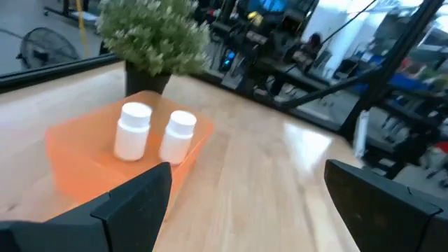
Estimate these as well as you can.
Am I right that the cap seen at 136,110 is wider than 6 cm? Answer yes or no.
No.
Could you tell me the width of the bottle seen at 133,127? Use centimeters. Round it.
Approx. 4 cm.
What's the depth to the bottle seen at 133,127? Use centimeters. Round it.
Approx. 29 cm.
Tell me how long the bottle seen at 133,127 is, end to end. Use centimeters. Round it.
Approx. 8 cm.
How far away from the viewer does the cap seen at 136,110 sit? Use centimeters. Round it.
Approx. 29 cm.
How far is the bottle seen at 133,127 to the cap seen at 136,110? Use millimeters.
Approx. 21 mm.
